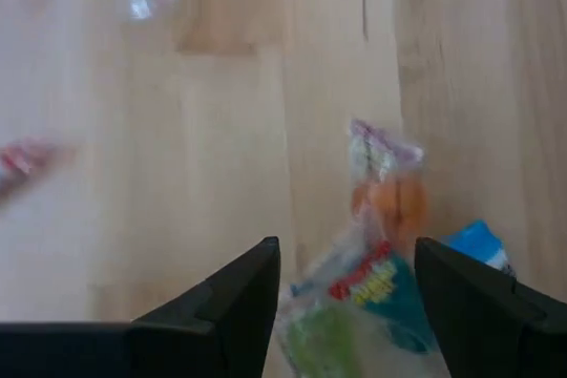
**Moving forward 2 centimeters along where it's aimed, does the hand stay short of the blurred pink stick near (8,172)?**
yes

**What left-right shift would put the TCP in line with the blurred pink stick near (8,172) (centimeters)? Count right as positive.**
-14

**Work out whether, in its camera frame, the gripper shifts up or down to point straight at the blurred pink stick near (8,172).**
up

